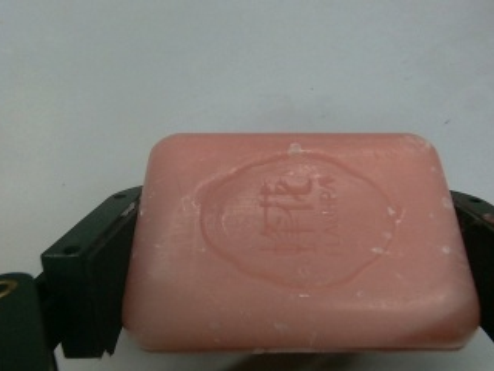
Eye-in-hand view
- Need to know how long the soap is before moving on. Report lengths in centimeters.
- 7cm
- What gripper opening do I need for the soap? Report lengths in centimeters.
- 4cm
